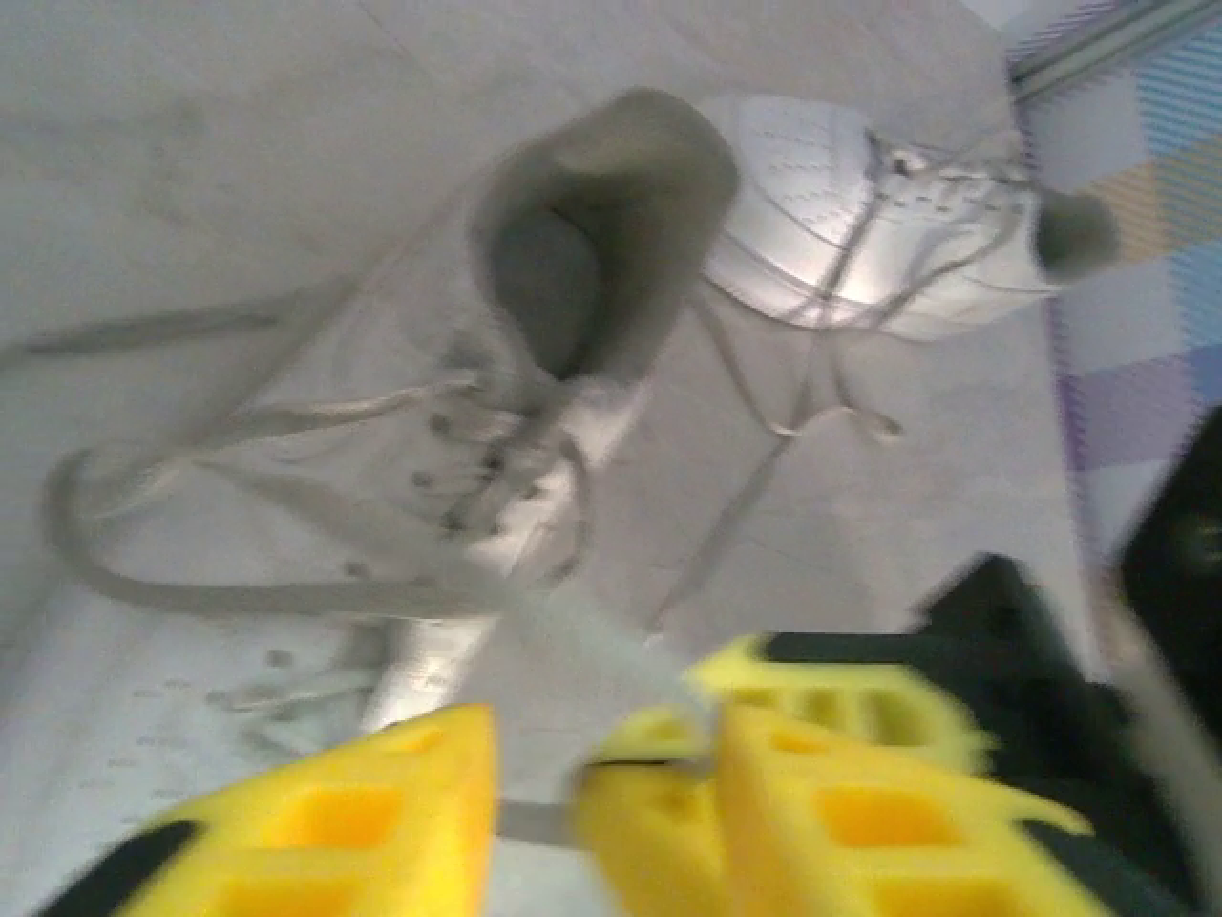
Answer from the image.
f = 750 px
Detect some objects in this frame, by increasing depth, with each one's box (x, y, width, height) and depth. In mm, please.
white sneaker: [46, 90, 691, 665]; 172 mm
white sneaker: [703, 96, 416, 244]; 364 mm
checkered fabric: [1023, 15, 199, 549]; 649 mm

